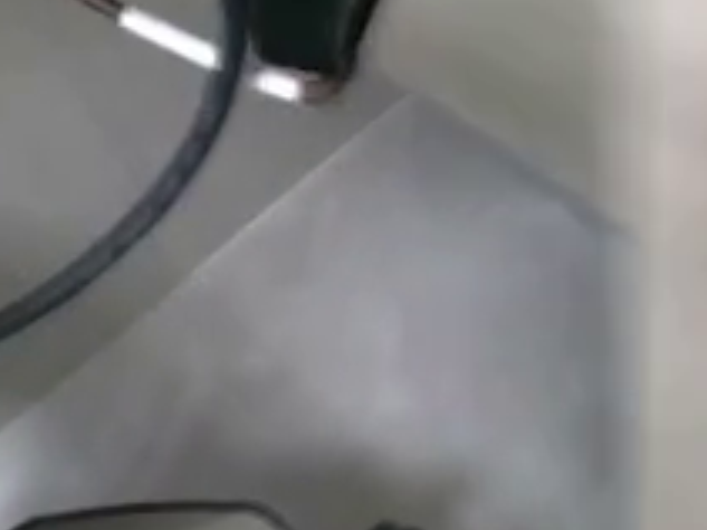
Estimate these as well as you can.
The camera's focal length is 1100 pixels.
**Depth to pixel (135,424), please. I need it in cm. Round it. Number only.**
93

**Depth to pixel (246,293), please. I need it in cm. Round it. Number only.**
95

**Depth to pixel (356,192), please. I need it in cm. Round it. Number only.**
97

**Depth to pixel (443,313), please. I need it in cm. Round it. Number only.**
88

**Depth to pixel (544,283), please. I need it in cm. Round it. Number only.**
87

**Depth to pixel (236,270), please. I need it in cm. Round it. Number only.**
97

